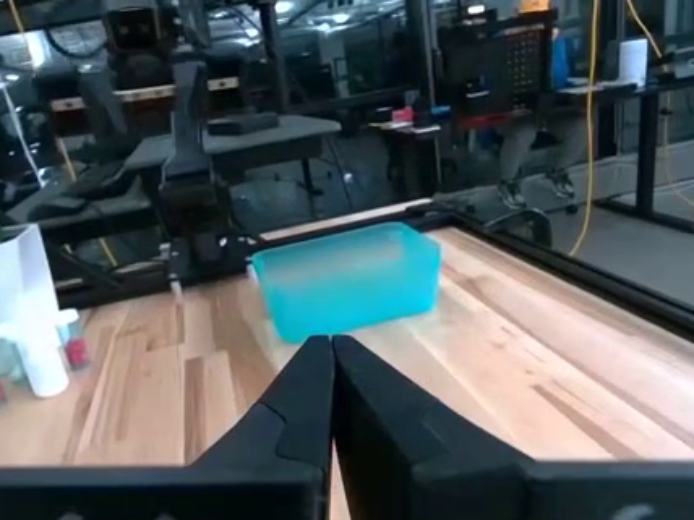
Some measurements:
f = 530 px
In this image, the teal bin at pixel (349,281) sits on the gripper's right.
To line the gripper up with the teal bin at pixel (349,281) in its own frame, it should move 4.9cm right and 13.6cm down.
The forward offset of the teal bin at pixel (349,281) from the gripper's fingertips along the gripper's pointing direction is 37.4cm.
